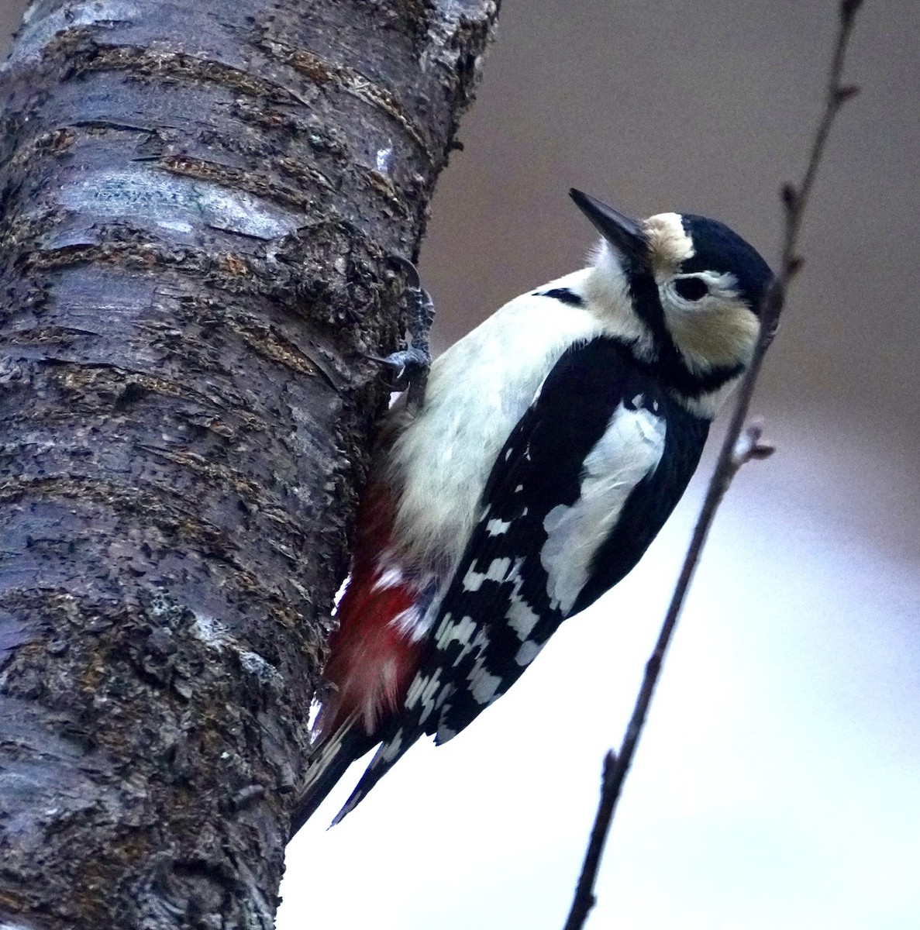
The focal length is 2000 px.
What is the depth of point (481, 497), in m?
0.54
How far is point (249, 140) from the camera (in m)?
0.46
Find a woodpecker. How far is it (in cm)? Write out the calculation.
Pixel: (530, 483)
Opposite edges: (293, 827), (716, 222)
Size in pixels = √((716 − 293)² + (827 − 222)²) = 738 px
Actual size ≈ 20.0 cm
Distance from the camera = focal length × actual size ÷ size in pixels = 2000 × 20.0 ÷ 738 = 54.2 cm
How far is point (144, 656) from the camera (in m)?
0.40
